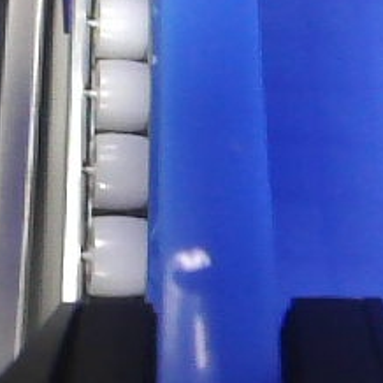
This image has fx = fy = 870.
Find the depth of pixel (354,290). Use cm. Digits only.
29.0

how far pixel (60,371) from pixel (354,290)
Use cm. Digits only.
20.4

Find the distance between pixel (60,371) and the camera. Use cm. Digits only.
9.8

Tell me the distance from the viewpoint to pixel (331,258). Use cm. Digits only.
29.6

